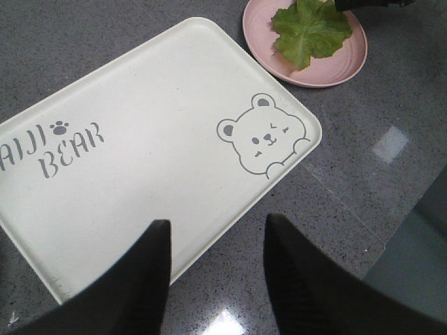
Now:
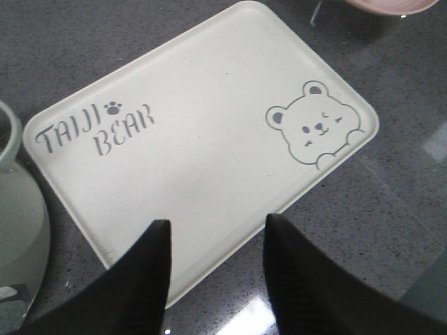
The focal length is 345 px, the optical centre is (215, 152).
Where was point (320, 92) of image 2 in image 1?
[267, 104]
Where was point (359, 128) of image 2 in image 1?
[304, 137]
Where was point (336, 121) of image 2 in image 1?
[284, 131]
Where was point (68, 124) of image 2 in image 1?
[11, 147]
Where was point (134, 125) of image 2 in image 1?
[82, 144]
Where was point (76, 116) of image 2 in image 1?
[20, 138]
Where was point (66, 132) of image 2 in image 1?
[9, 156]
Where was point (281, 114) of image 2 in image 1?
[231, 127]
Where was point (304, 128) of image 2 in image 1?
[253, 139]
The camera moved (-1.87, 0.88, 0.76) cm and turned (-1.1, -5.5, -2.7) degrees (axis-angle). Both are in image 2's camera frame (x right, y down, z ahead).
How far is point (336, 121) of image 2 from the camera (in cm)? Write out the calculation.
Same point in image 1: (284, 131)
Lens distortion: small
With the camera's turn undone = (284, 131) rotated by (1.1, 5.5, 2.7) degrees = (320, 128)
Disparity in x = 320 − 336 = -16 px
Pixels from centre = 320 − 215 = 105 px
Depth = (focal length × move right − pixels from centre × move ahead) / disparity = (345 × (-1.87) − 105 × 0.76) / (-16) = (-645.15 − 79.8) / (-16) = -724.95 / (-16) = 45.3 cm
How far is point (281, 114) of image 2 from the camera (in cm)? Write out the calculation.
Same point in image 1: (231, 127)
Lens distortion: small
With the camera's turn undone = (231, 127) rotated by (1.1, 5.5, 2.7) degrees = (266, 122)
Disparity in x = 266 − 281 = -15 px
Pixels from centre = 266 − 215 = 51 px
Depth = (focal length × move right − pixels from centre × move ahead) / disparity = (345 × (-1.87) − 51 × 0.76) / (-15) = (-645.15 − 38.76) / (-15) = -683.91 / (-15) = 45.6 cm
